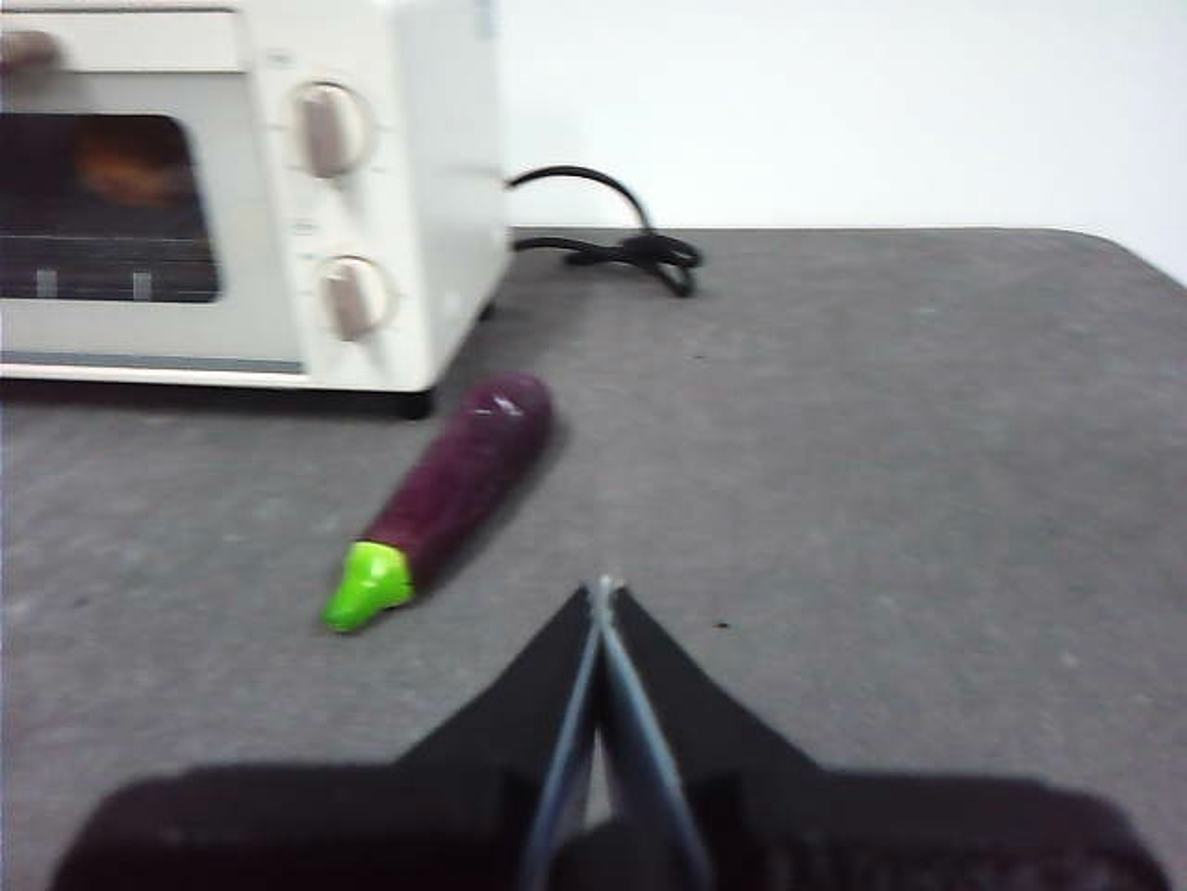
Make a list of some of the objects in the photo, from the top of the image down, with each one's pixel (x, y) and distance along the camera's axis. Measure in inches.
1. white toaster oven: [282, 193], 14.7 in
2. purple eggplant: [501, 427], 14.7 in

